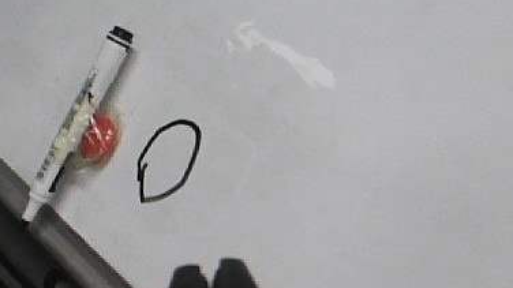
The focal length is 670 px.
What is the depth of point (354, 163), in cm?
31.6
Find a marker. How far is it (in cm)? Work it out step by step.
Position in the image: (112, 56)
Edges: (27, 222), (124, 30)
Size in pixels = sqrt((124 - 27)^2 + (222 - 30)^2) = 215 px
True size ≈ 12.9 cm
Distance = focal length * true size / size in pixels = 670 * 12.9 / 215 = 40.2 cm
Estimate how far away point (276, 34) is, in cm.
35.4
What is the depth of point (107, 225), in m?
0.397
